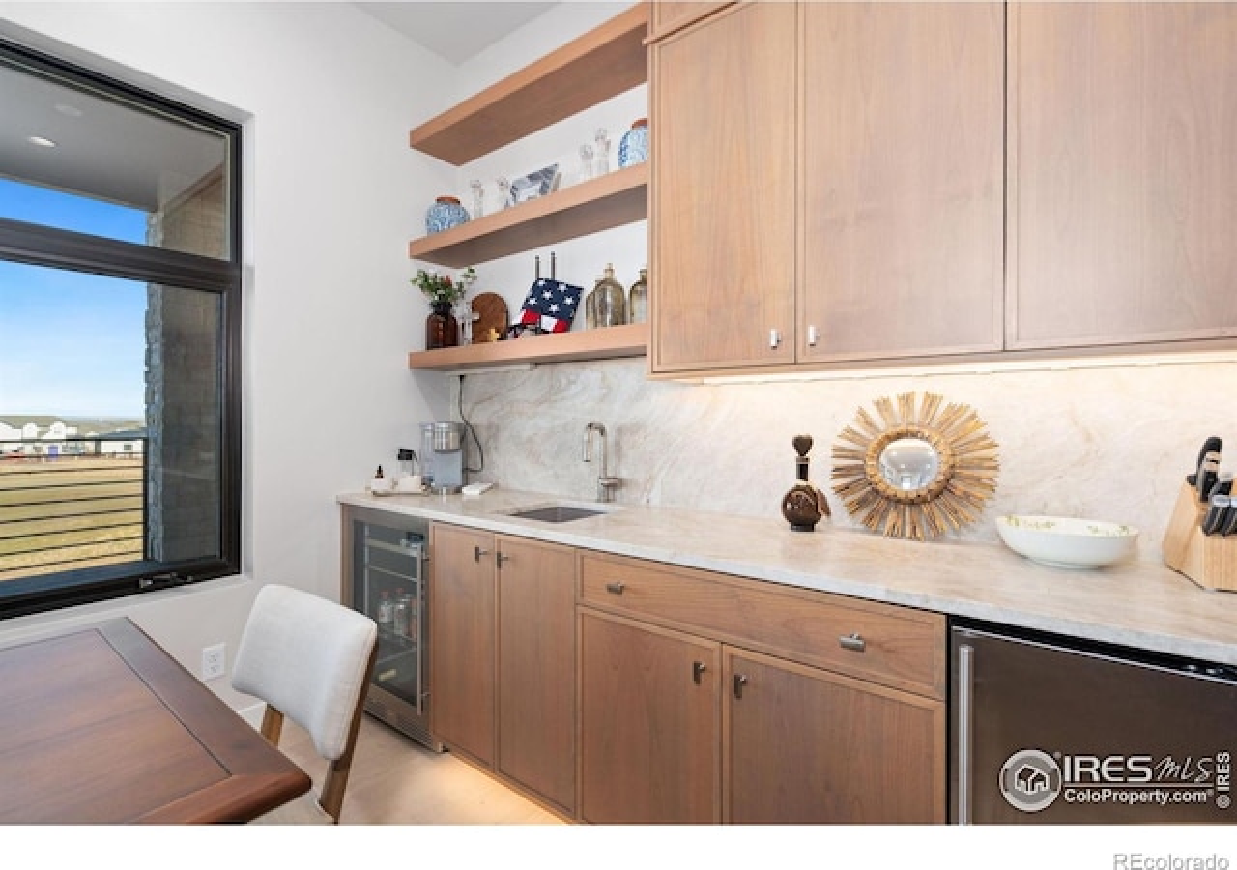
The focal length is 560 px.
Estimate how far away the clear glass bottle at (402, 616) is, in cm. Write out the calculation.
Edges: (402, 589), (402, 637)
Physical size ≈ 20.2 cm
Apparent size = 637 - 589 = 48 px
Depth = focal length · physical size / apparent size = 560 · 20.2 / 48 = 235.7 cm
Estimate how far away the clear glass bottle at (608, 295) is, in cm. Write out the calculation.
Edges: (606, 264), (606, 327)
Physical size ≈ 25.5 cm
Apparent size = 327 - 264 = 63 px
Depth = focal length · physical size / apparent size = 560 · 25.5 / 63 = 226.7 cm
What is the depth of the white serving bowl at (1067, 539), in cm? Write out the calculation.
Edges: (997, 533), (1137, 542)
Physical size ≈ 31.5 cm
Apparent size = √((1137 - 997)² + (542 - 533)²) = 140 px
Depth = focal length · physical size / apparent size = 560 · 31.5 / 140 = 126.0 cm
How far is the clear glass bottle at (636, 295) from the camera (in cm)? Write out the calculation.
Edges: (640, 268), (639, 323)
Physical size ≈ 21.2 cm
Apparent size = √((640 - 639)² + (323 - 268)²) = 55 px
Depth = focal length · physical size / apparent size = 560 · 21.2 / 55 = 215.9 cm
